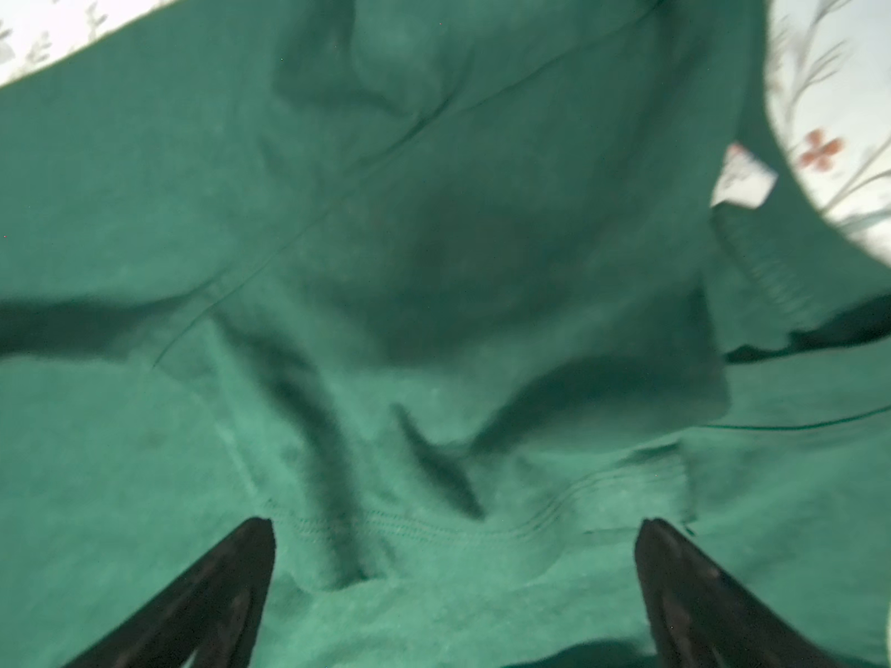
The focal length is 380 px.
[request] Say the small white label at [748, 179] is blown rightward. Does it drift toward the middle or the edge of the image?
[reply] the edge
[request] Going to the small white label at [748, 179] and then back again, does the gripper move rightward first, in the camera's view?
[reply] yes
